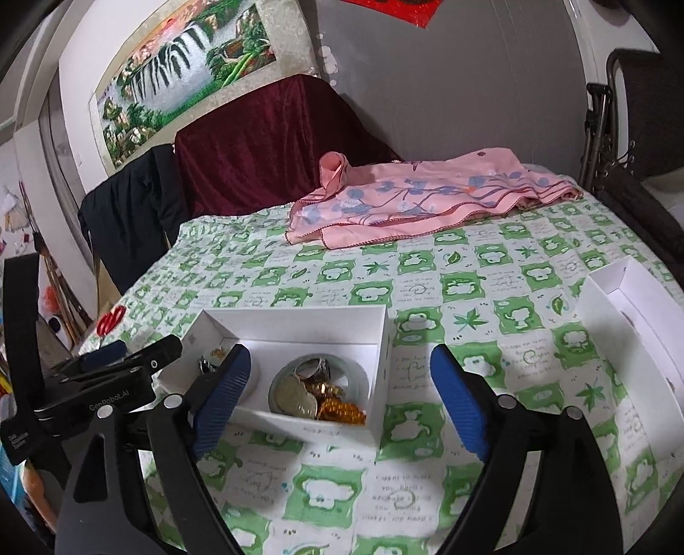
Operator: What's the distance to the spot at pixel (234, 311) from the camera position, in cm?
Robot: around 23.0 centimeters
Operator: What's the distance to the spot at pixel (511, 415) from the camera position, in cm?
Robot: around 6.2 centimeters
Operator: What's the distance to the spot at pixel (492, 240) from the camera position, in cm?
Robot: around 29.0 centimeters
